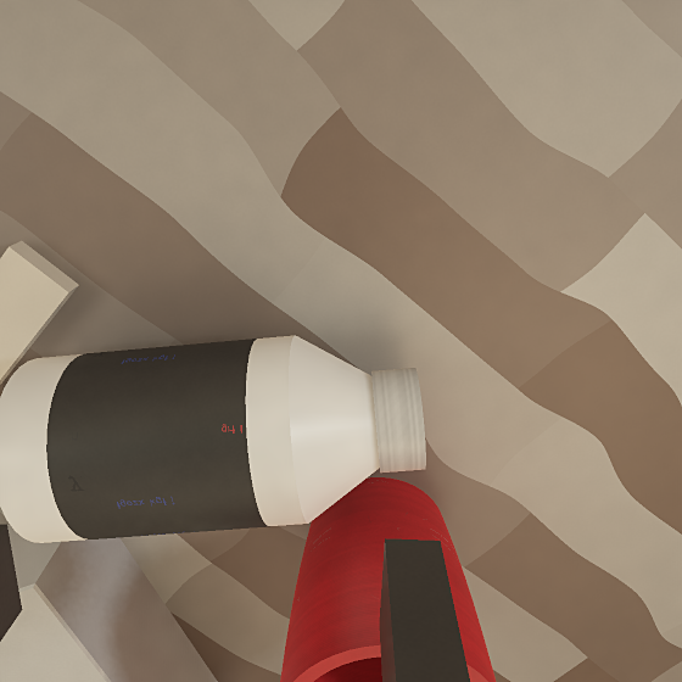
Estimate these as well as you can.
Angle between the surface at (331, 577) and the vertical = 3°
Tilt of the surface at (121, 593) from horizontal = 90°
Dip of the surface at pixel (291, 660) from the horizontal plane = 88°
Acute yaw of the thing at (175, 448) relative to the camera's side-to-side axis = 6°
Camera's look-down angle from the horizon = 67°
